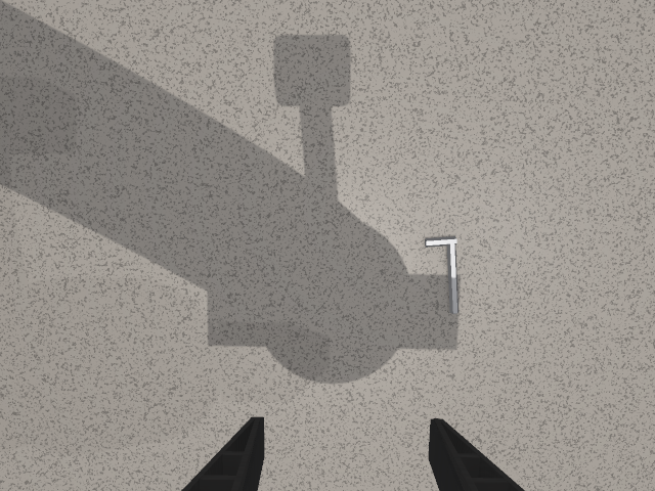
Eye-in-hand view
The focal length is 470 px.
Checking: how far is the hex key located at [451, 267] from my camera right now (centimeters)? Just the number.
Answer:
24.9
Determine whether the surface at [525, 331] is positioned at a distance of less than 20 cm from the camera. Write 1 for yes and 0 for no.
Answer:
0
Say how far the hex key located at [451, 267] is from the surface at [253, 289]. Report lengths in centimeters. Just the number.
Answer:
10.7
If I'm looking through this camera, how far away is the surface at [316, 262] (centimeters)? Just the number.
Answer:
25.3
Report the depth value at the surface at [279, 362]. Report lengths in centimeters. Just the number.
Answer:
26.0
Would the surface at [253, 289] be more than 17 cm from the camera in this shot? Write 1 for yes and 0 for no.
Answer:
1
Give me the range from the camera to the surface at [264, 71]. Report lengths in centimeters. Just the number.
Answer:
24.2
